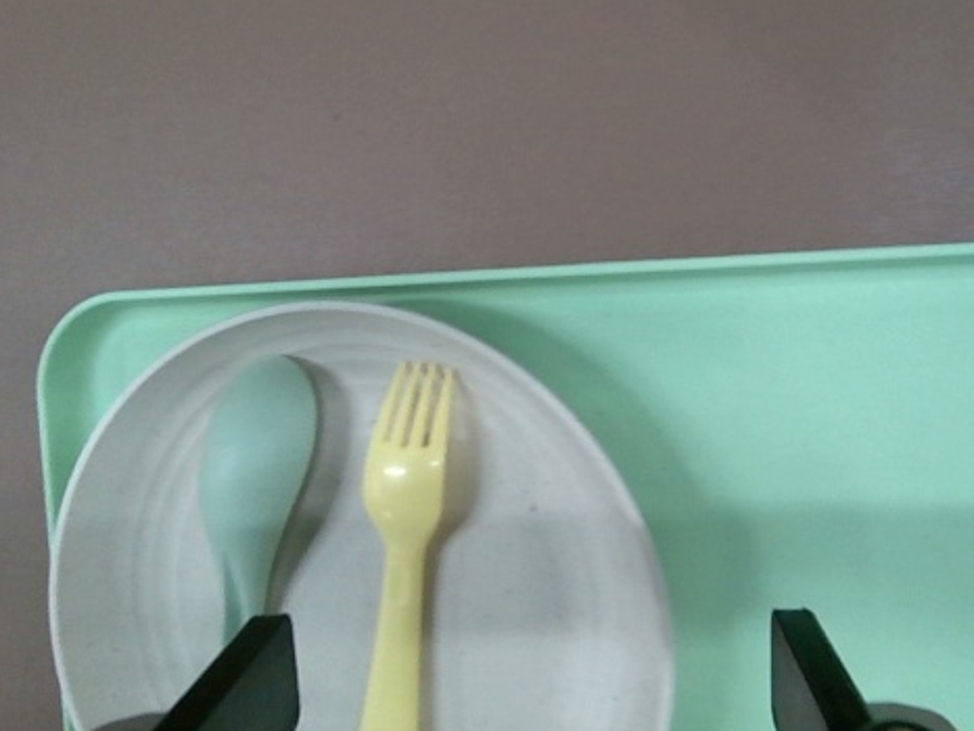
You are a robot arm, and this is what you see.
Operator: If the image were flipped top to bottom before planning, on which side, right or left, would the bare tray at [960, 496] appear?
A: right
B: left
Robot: A
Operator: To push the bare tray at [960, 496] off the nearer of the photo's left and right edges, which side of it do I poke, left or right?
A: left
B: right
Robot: A
